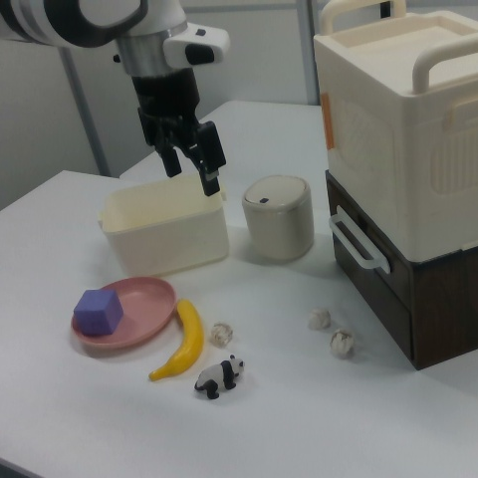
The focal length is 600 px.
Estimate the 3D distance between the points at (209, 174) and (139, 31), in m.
0.192
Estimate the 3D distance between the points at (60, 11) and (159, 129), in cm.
22.0
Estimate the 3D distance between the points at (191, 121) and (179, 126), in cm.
1.7
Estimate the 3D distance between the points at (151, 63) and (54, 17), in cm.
12.8
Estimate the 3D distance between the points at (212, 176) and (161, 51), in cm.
17.0
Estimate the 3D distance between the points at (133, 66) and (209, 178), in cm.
16.4
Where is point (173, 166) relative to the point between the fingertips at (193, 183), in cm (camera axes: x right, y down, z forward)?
-3.2, -2.6, 2.1
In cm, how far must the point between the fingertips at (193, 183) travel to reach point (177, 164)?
4.7
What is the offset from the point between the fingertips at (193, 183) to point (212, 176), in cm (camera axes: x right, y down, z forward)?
3.3, -0.4, -5.0
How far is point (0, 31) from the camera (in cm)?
65.5
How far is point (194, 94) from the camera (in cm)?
75.0
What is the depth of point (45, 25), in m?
0.599
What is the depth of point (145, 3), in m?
0.653
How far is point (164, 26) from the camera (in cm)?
68.2
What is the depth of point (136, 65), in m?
0.699
